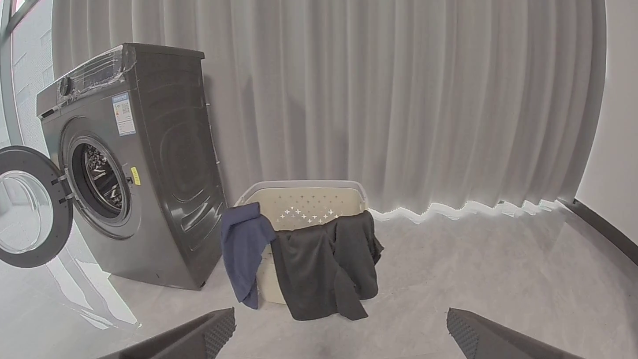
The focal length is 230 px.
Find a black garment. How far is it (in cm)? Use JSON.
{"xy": [324, 263], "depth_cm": 56.5}
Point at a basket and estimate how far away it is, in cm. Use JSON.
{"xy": [292, 204], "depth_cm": 81.3}
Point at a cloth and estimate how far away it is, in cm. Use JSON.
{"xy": [248, 232], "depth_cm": 53.4}
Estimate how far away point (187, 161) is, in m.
0.704
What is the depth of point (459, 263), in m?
0.882
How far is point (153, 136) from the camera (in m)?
0.531
